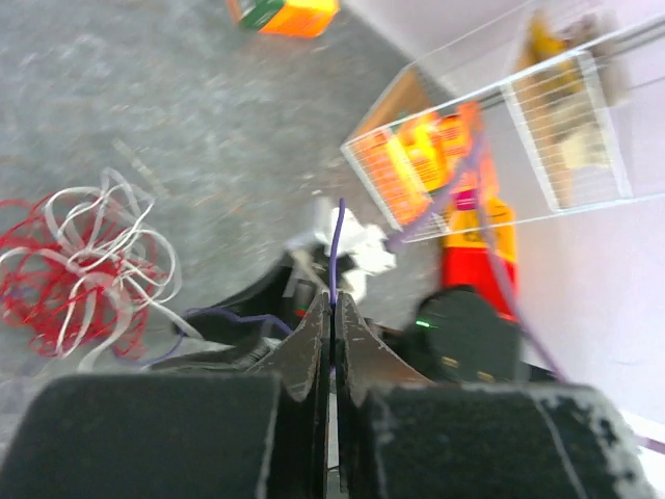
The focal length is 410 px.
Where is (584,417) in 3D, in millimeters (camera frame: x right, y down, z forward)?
(19, 13, 32)

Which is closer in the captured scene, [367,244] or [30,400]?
[367,244]

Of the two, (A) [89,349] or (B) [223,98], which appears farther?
(B) [223,98]

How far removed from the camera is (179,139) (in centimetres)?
42.0

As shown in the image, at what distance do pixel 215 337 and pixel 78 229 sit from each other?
15.0cm

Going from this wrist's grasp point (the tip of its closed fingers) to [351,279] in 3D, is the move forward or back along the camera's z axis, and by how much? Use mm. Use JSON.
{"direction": "forward", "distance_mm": 78}

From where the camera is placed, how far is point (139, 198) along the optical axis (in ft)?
1.253

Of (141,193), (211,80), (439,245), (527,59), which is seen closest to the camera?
(141,193)

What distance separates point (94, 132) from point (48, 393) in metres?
0.399

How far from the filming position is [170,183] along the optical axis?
40.6cm

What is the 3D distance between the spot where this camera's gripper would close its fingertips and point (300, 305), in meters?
0.110

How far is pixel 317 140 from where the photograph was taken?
571 millimetres

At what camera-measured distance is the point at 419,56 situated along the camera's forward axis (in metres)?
0.812

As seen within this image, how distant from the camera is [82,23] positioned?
368 millimetres

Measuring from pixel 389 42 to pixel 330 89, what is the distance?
0.767 feet

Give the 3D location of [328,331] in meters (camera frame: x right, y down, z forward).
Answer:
(-0.003, 0.021, 0.108)

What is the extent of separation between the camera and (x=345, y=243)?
0.228 metres

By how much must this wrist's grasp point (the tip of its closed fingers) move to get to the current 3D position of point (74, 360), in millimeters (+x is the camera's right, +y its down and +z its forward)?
(-210, 69, 175)

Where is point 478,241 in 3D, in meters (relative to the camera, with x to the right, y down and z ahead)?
(0.255, -0.016, 0.742)

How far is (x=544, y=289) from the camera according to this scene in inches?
33.34

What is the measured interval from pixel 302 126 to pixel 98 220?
0.296 m

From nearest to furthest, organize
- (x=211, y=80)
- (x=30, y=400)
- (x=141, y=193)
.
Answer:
(x=30, y=400), (x=141, y=193), (x=211, y=80)

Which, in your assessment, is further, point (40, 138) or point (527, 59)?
point (527, 59)

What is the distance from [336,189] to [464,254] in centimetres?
29.3

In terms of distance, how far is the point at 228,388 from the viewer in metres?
0.033

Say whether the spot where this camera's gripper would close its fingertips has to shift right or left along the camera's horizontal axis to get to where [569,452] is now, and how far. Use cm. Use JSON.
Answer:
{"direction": "right", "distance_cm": 2.0}

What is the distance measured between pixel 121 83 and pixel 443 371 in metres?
0.384
